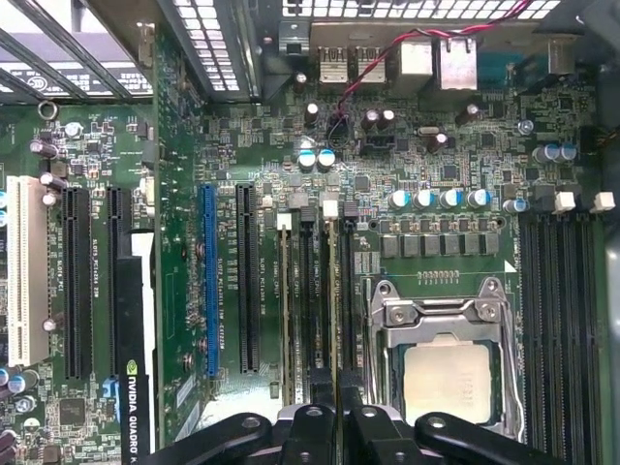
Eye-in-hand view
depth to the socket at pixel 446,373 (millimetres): 187
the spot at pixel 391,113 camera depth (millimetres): 184
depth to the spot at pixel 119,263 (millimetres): 120
